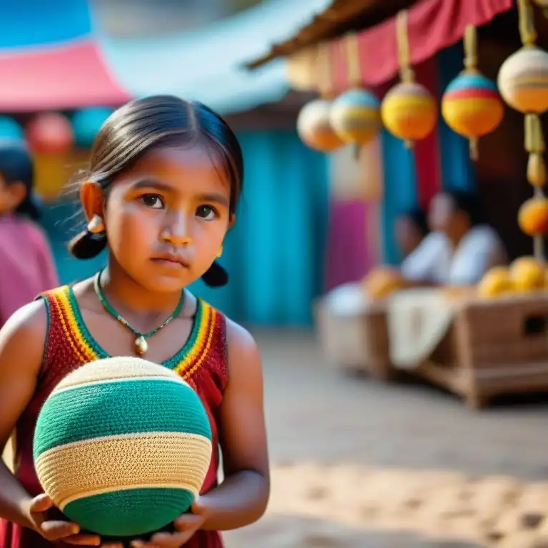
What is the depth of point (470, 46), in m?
2.986
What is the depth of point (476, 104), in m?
2.873
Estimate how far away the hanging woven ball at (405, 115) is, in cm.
324.6
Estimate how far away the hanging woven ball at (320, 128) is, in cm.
390.2
